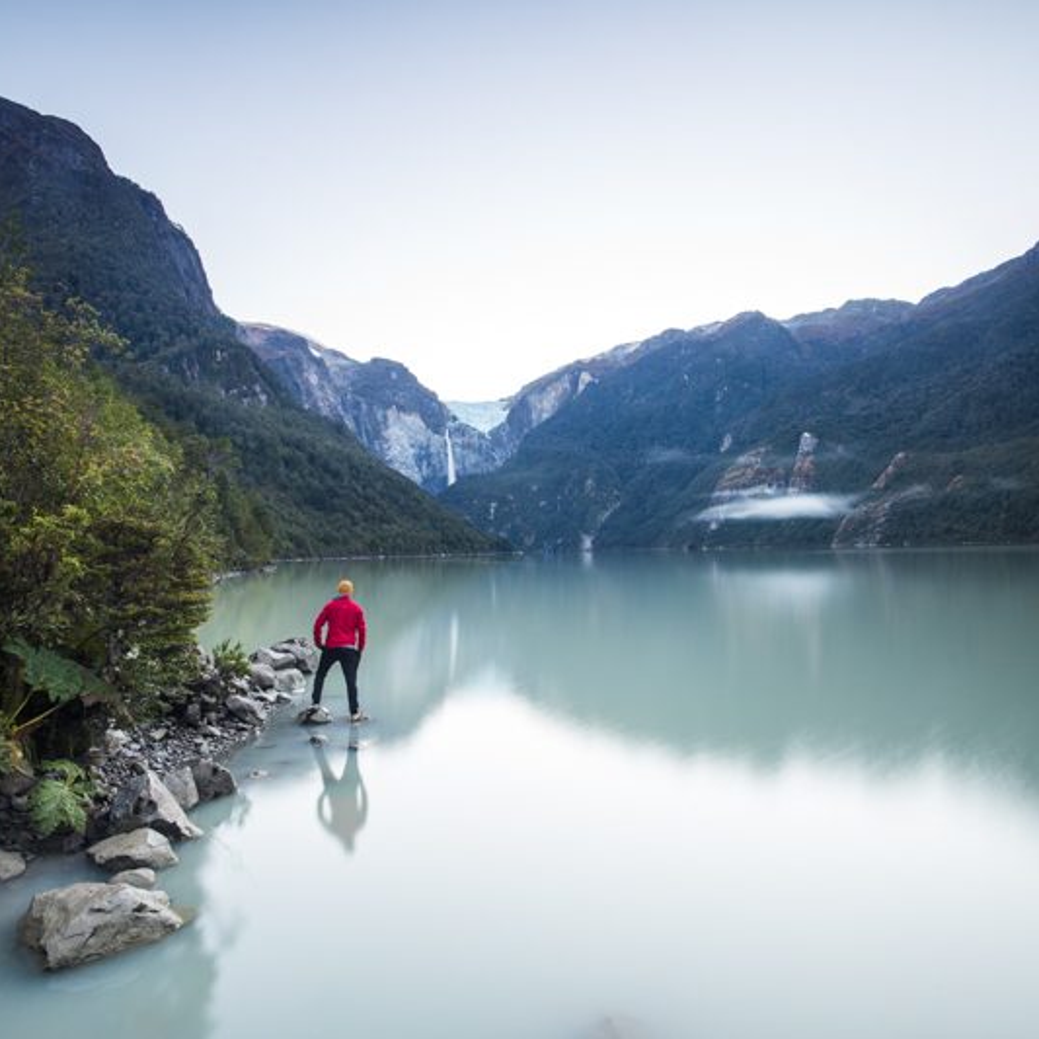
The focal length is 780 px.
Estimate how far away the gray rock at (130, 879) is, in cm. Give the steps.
Edge pixels: (109, 878), (156, 886)
Physical size ≈ 38.0 cm
Apparent size = √((156 - 109)² + (886 - 878)²) = 48 px
Distance from the camera = focal length × physical size / apparent size = 780 × 38.0 / 48 = 617.5 cm
